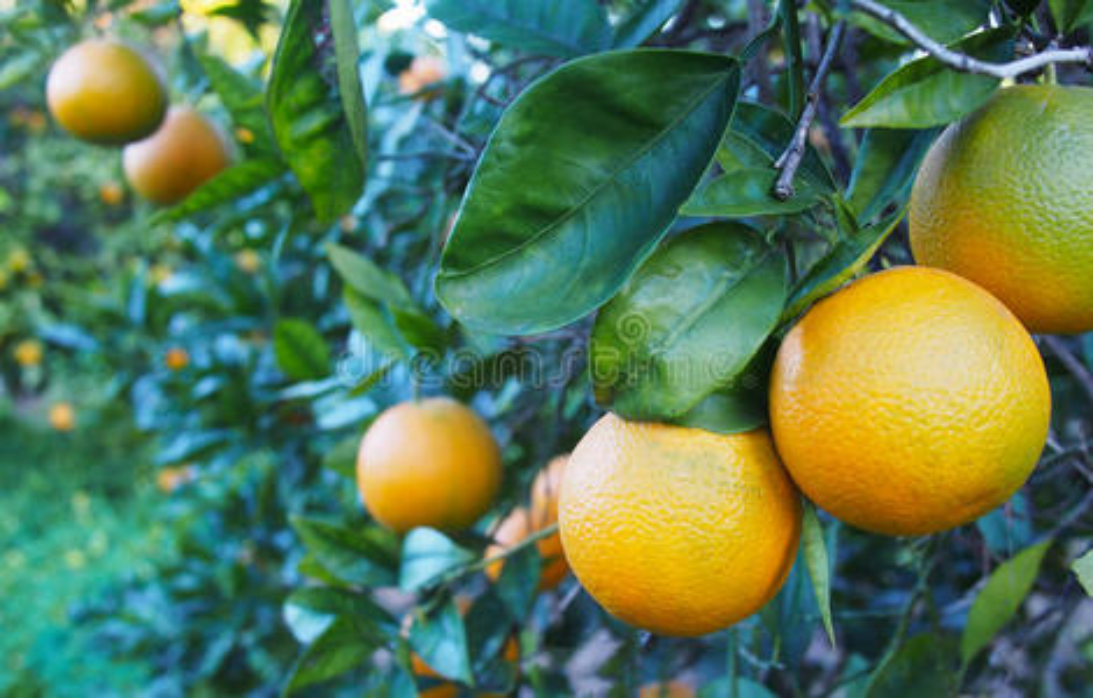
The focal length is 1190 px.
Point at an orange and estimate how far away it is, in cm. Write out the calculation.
Pixel: (910, 403)
Edge pixels: (770, 408), (1049, 396)
Size in the image = sqrt((1049 - 770)^2 + (408 - 396)^2) = 279 px
True size ≈ 7.3 cm
Distance from the camera = focal length * true size / size in the image = 1190 * 7.3 / 279 = 31.1 cm
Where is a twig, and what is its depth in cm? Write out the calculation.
Pixel: (805, 119)
Edge pixels: (780, 198), (840, 22)
Size in the image = sqrt((840 - 780)^2 + (198 - 22)^2) = 186 px
True size ≈ 5.0 cm
Distance from the camera = focal length * true size / size in the image = 1190 * 5.0 / 186 = 32.0 cm
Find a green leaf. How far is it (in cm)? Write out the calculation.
Pixel: (582, 184)
Edge pixels: (459, 319), (703, 54)
Size in the image = sqrt((703 - 459)^2 + (319 - 54)^2) = 360 px
True size ≈ 10.1 cm
Distance from the camera = focal length * true size / size in the image = 1190 * 10.1 / 360 = 33.4 cm
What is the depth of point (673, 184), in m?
0.337
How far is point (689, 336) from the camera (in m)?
0.319
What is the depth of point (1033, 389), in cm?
31.7
